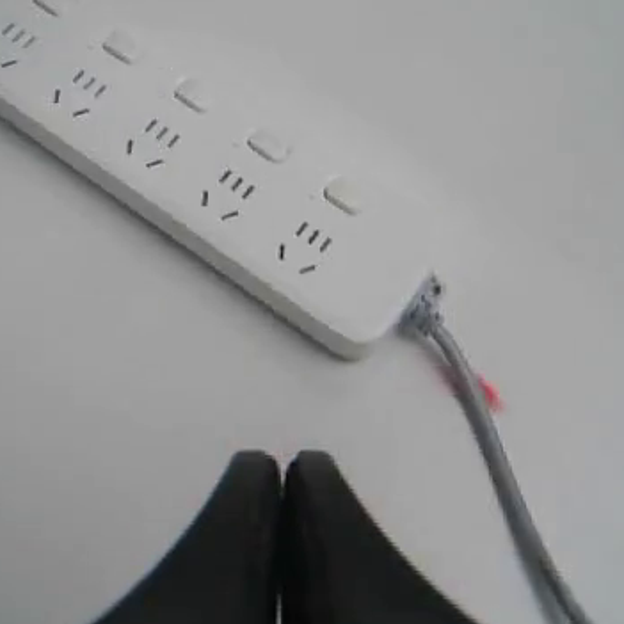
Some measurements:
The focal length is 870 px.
The left-right offset of the power strip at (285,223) with respect to the end effector is 0.3 inches right.
The switch at (265,143) sits 11.7 inches from the gripper's fingertips.
The photo places the power strip at a depth of 15.0 inches.
